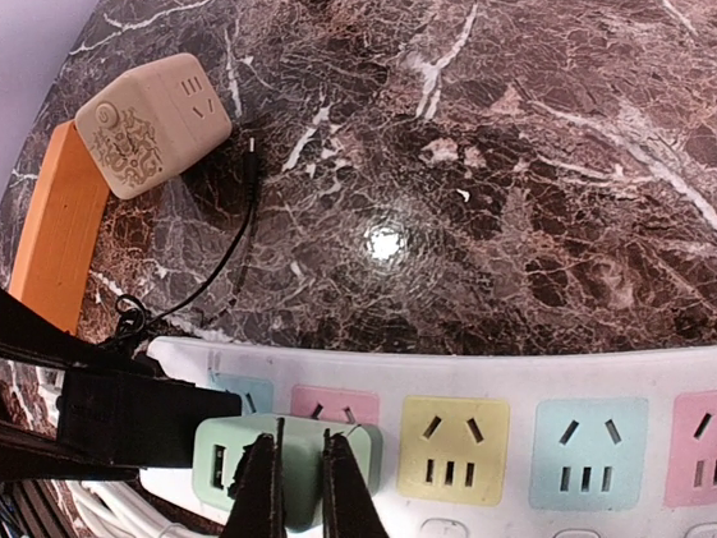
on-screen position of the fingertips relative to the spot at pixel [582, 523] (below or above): above
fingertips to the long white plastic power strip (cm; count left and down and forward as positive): [-9.4, -1.1, +0.4]
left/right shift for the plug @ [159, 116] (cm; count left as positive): +7.4
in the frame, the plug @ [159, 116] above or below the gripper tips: above
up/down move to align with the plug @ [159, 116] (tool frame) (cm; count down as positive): -5.3
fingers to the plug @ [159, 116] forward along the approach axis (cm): 13.3
